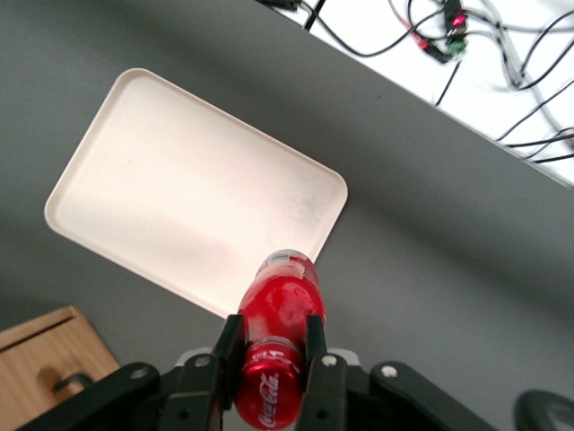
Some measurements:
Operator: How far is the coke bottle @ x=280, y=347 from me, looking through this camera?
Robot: About 13.0 centimeters.
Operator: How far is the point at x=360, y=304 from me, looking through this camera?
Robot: About 52.6 centimeters.
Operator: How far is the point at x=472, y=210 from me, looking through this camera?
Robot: About 54.4 centimeters.
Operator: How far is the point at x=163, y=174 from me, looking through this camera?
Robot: About 50.5 centimeters.
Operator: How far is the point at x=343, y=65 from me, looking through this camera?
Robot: About 53.1 centimeters.
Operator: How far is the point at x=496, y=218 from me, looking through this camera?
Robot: About 54.7 centimeters.
